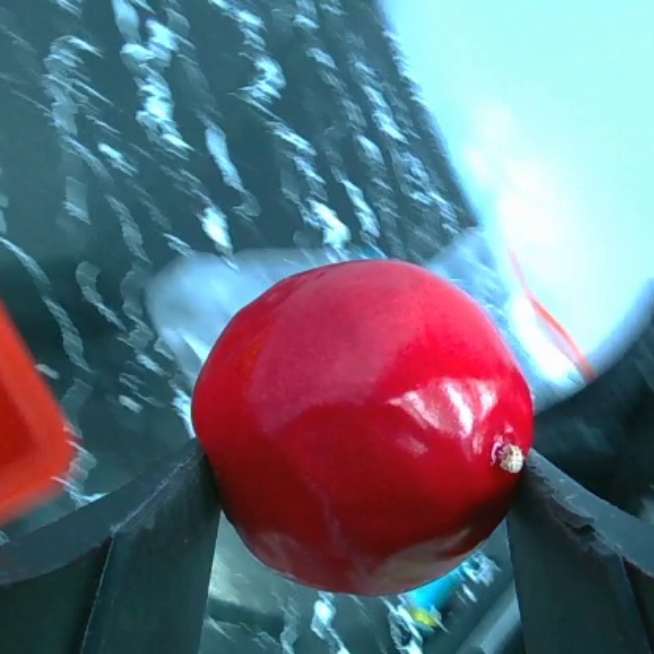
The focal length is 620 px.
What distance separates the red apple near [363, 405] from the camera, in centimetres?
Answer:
11.1 centimetres
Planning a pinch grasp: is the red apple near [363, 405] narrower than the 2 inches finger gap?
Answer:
No
